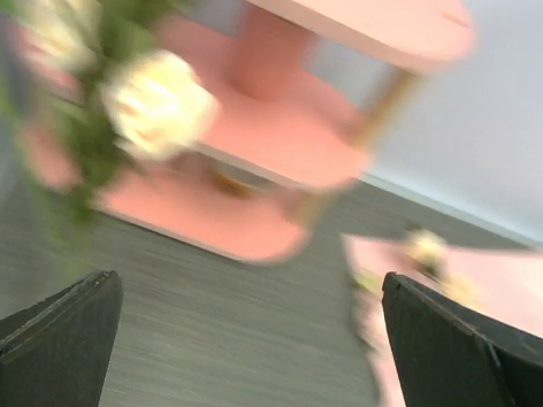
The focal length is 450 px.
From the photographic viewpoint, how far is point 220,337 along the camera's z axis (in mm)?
530

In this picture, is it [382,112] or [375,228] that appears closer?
[382,112]

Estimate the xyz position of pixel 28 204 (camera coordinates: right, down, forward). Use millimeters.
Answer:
(-293, 1, 534)

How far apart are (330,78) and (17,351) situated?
2.180 ft

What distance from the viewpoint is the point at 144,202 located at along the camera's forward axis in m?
0.563

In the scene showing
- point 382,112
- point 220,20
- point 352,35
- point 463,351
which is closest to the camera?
point 463,351

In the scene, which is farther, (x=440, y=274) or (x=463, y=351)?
(x=440, y=274)

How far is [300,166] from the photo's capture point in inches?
18.14

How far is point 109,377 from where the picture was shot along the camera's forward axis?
462 millimetres

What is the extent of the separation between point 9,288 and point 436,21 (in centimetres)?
48.9

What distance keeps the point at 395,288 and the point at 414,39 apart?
265 mm

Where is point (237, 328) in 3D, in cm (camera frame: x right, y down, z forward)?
(-4.2, 15.3, 54.5)

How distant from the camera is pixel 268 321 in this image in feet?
1.856

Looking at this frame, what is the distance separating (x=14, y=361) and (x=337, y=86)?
674 millimetres

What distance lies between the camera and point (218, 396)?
1.614 ft

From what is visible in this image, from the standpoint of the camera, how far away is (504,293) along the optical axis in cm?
74.8

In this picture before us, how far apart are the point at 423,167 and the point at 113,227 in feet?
1.791

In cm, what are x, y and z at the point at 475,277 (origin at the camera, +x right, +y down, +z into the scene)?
(33.6, 12.3, 74.4)

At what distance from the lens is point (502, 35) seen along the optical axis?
61.2 cm

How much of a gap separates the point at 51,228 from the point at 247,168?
25.8 cm

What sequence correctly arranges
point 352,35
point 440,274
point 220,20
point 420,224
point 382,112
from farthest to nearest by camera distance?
point 420,224
point 440,274
point 220,20
point 382,112
point 352,35

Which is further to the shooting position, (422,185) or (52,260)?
(422,185)

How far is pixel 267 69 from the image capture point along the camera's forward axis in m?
0.477
